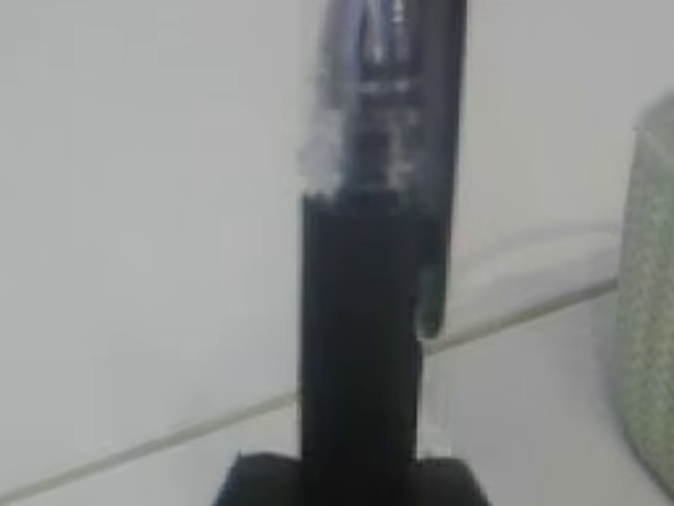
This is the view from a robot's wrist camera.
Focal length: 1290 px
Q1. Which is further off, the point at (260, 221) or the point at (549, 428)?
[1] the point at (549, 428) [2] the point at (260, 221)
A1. 2

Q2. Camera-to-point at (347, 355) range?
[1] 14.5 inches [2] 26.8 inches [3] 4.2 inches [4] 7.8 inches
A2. 3

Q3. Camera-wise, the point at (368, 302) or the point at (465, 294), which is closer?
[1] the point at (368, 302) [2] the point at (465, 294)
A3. 1

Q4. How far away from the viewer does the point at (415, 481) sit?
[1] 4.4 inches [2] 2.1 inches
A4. 1

